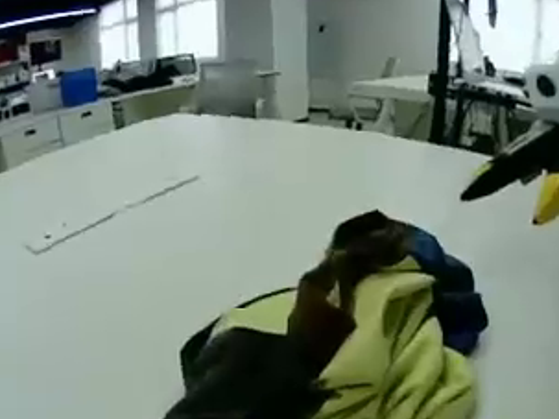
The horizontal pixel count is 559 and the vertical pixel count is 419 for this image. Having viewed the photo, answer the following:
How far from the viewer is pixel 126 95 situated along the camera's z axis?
249.3 centimetres

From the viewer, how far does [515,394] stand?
0.667ft

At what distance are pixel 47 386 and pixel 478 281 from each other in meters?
0.38

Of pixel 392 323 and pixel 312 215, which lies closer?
pixel 392 323

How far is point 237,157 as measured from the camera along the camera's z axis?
70.8cm

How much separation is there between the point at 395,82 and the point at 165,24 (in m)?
4.89

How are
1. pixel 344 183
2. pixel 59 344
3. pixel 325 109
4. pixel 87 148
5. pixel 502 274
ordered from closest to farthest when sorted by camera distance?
pixel 59 344
pixel 502 274
pixel 344 183
pixel 87 148
pixel 325 109

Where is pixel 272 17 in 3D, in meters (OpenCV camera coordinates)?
(-0.079, -2.193, 4.042)

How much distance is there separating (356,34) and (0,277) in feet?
17.02

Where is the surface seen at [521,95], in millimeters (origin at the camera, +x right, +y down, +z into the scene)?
(568, -294, 771)

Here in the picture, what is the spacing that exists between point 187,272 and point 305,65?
4.72m

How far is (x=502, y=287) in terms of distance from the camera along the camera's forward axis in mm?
316

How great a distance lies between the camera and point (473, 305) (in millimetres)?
244

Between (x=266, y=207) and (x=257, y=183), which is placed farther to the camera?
(x=257, y=183)

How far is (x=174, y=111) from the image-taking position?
290.9cm

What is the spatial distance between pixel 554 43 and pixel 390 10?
2090 mm

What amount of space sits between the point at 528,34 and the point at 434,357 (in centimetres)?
490.5

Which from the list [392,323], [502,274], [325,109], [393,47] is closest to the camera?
[392,323]

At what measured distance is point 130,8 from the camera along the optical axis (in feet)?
19.90

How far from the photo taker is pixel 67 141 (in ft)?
6.93

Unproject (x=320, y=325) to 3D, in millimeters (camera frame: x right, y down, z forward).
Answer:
(22, 61, 199)

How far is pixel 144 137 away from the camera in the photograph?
0.95 m

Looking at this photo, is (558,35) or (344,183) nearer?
(344,183)
